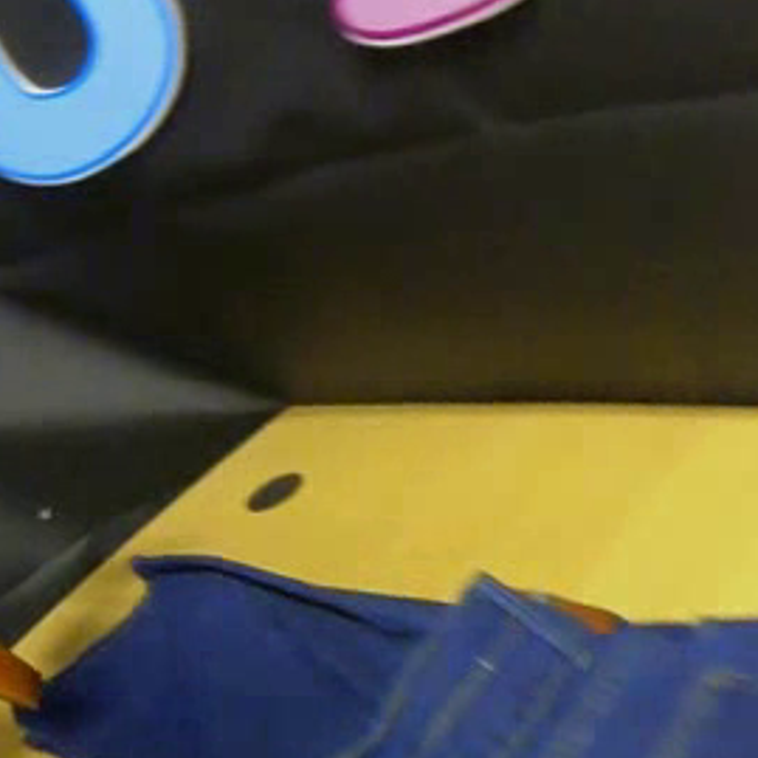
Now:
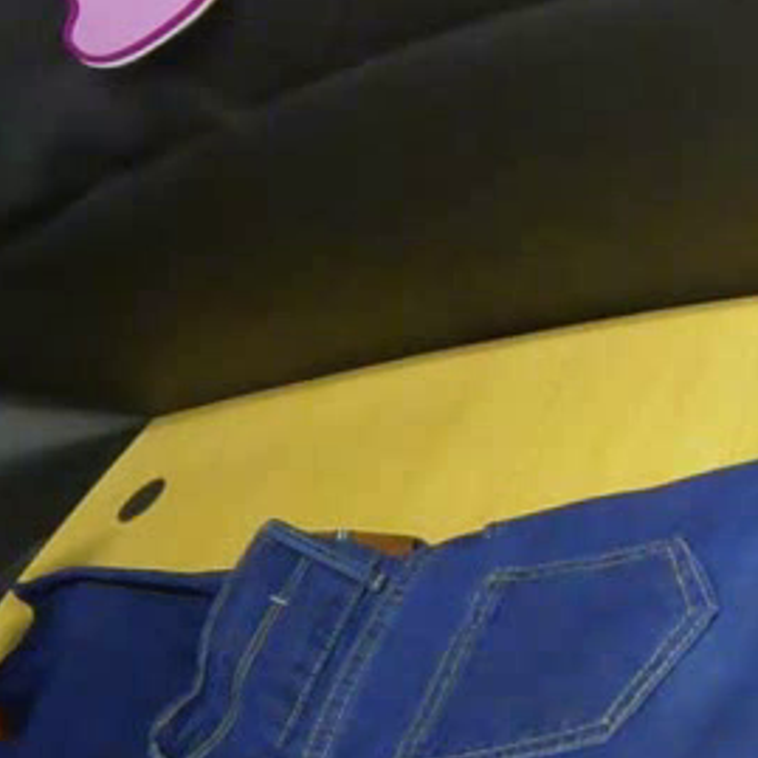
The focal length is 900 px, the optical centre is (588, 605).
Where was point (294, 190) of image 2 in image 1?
[536, 216]
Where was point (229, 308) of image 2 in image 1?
[422, 319]
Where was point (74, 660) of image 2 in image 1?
[197, 658]
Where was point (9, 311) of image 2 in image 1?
[174, 271]
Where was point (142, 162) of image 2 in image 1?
[377, 152]
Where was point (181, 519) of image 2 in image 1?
[319, 524]
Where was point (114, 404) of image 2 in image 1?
[253, 384]
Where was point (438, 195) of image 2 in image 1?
[691, 255]
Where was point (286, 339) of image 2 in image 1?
[471, 361]
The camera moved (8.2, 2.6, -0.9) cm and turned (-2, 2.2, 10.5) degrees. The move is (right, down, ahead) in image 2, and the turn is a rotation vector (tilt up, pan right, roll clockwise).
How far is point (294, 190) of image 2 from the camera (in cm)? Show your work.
Same point in image 1: (536, 216)
Lens distortion: too large to triangulate
Depth by eye ≈ 46.4 cm
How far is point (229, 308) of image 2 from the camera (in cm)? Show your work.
Same point in image 1: (422, 319)
Lens distortion: too large to triangulate
Depth by eye ≈ 58.2 cm
